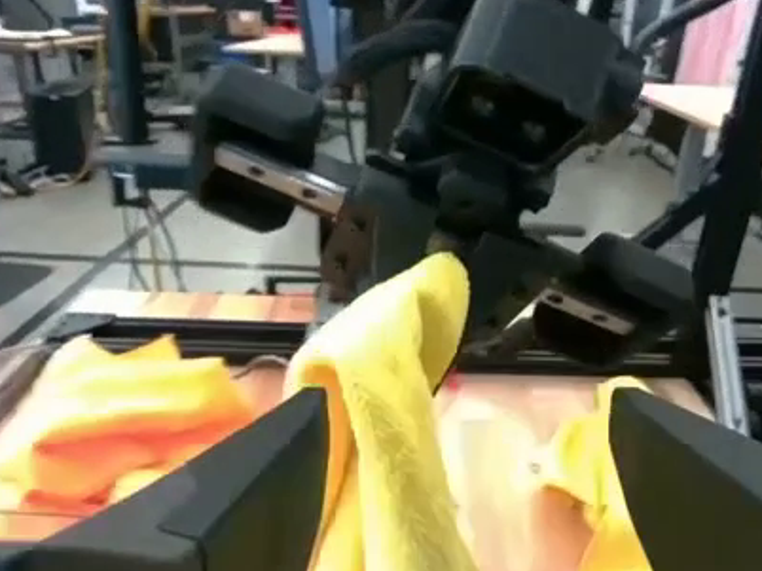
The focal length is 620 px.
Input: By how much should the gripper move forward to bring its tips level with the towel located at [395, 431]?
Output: Approx. 9mm.
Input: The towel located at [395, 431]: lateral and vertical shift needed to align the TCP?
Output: 14mm to the left and 10mm down, roughly.
